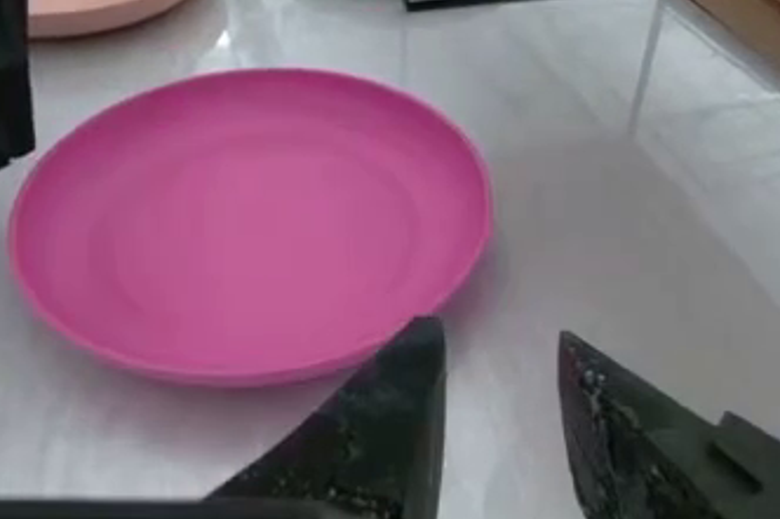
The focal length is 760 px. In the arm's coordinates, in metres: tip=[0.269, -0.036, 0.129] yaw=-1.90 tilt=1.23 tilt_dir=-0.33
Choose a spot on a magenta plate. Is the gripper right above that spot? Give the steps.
Magenta plate: at (250, 221)
Spot straight below the gripper: below the picture
Offset right in the picture ≈ -0.083 m
Offset up in the picture ≈ 0.184 m
Picture right, in the arm's axes = (cos(yaw), sin(yaw)) = (cos(-1.90), sin(-1.90)) = (-0.323, -0.946)
Picture up, in the arm's axes = (-sin(yaw), cos(yaw)) = (0.946, -0.323)
Move = offset right × picture right + offset up × picture up = -0.083 × (-0.323, -0.946) + 0.184 × (0.946, -0.323) = (0.201, 0.019) m
Goal = tip + move = (0.269, -0.036) + (0.201, 0.019) = (0.470, -0.017) m
Distance to move = √(0.201² + 0.019²) = 0.202 m
Lined up (within 0.02 m)? 0.202 ≥ 0.02, so no
